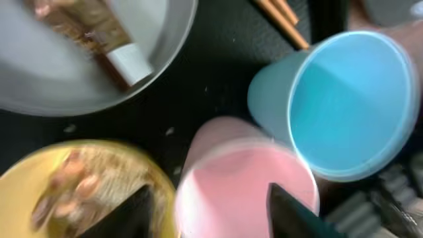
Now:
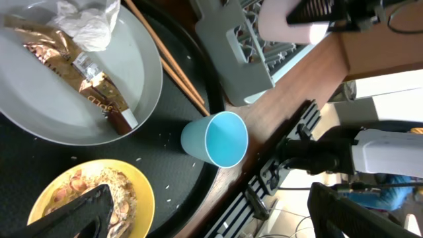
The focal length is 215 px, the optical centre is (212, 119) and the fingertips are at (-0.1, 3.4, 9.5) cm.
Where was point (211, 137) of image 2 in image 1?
[305, 98]
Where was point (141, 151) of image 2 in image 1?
[176, 117]
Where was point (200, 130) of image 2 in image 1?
[281, 82]
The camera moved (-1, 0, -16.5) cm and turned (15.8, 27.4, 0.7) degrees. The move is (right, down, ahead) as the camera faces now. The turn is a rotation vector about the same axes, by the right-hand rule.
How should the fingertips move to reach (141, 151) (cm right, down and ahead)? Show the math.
Match in image 1: (176, 117)
Lens distortion: small
Corrected for the turn = (176, 117) rotated by (-15.8, -27.4, -0.7) degrees = (46, 187)
Shift in x = 46 - 141 = -95 px
Pixels from centre = 46 - 212 = -166 px
Depth = (focal length * move right - pixels from centre * move ahead) / shift = (215 * (-1) - (-166) * (-16.5)) / (-95) = (-215 - 2739) / (-95) = -2954 / (-95) = 31.1 cm
Right of the camera = (x - centre x) * depth / focal length = (141 - 212) * 31.1 / 215 = -10.3 cm
Down from the camera = (y - centre y) * depth / focal length = (151 - 119) * 31.1 / 215 = 4.6 cm
Offset = (right, down, depth) - fingertips = (-10.3, 4.6, 31.1) - (-0.1, 3.4, 9.5) = (-10.2, 1.2, 21.6) cm
Is that point where the fingertips would close? no
